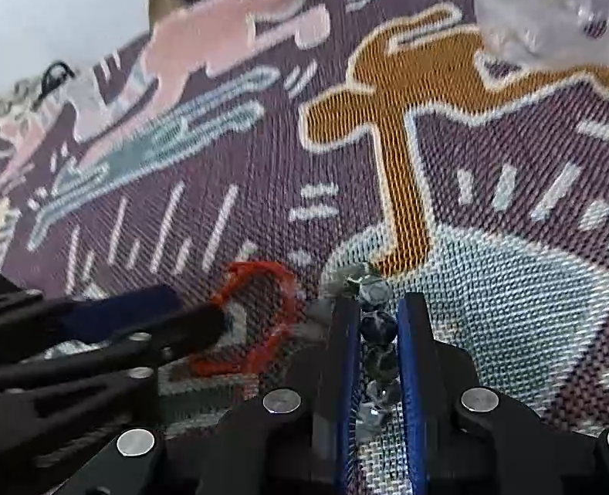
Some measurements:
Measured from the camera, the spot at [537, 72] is 20.8 cm away.
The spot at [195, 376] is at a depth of 20.2 cm.
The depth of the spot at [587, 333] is 13.7 cm.
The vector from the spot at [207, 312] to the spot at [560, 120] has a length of 17.7 cm.
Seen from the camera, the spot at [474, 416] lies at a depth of 7.4 cm.
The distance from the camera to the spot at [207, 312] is 19.7 cm.
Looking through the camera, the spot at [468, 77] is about 22.8 cm away.
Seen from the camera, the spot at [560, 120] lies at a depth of 18.7 cm.
